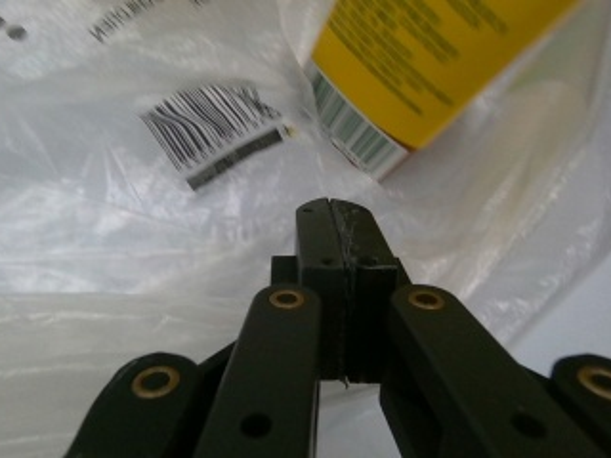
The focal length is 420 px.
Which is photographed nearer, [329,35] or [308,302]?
[308,302]

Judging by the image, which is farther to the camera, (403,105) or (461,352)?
(403,105)

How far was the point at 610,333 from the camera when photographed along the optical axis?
0.145m

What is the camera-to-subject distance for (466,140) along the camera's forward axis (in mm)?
142

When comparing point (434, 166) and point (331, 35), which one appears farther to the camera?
point (434, 166)

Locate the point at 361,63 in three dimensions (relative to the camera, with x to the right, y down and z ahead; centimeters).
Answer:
(1.4, -4.1, 10.4)

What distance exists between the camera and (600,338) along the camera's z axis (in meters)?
0.143

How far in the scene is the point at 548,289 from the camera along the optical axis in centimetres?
13.2

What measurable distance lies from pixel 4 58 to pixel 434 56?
0.358 feet

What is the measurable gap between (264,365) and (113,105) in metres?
0.074

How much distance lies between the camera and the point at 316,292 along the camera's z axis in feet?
0.257

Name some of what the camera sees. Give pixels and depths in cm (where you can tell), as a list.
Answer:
- bag (75, 237)
- carton (417, 65): 9.4 cm

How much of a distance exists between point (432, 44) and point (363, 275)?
5.1 cm

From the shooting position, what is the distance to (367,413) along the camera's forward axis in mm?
94

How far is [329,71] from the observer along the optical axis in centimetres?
11.3

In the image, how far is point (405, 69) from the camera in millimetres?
97

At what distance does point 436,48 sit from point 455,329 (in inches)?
2.29

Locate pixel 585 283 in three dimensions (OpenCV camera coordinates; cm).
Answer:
(9.8, 1.9, 14.9)
